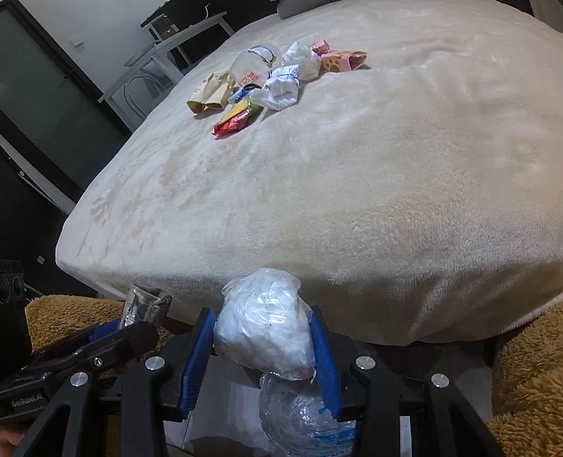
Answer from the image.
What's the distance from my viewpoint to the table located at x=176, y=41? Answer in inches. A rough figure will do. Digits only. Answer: 41
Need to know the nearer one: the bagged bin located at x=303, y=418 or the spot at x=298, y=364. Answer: spot at x=298, y=364
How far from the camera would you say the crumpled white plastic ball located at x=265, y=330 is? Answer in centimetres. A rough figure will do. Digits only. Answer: 9
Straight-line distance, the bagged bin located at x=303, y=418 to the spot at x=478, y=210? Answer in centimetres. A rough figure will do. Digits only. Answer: 55
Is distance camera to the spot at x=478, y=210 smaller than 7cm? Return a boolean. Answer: False
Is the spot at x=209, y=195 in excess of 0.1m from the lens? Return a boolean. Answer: True
